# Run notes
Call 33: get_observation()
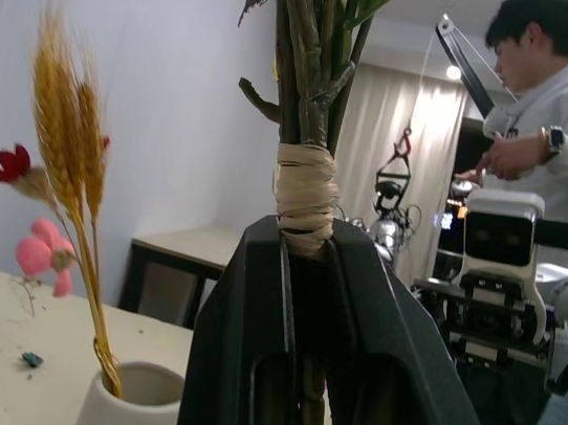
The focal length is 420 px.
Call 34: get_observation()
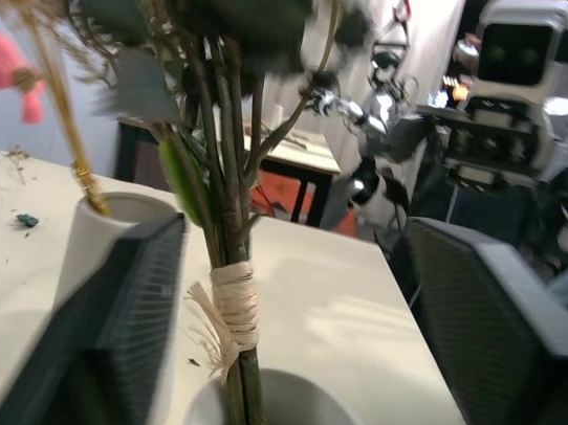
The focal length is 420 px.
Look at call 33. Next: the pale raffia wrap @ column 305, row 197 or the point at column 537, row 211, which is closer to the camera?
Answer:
the pale raffia wrap @ column 305, row 197
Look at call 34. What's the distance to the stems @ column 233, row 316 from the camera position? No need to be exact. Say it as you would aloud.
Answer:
fourteen centimetres
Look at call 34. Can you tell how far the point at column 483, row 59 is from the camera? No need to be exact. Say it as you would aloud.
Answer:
twenty-six centimetres
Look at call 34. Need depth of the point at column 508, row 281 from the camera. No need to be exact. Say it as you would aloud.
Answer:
seven centimetres
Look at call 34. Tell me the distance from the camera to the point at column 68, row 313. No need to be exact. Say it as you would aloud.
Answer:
six centimetres
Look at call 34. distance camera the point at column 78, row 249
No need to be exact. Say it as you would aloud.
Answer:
twenty-one centimetres
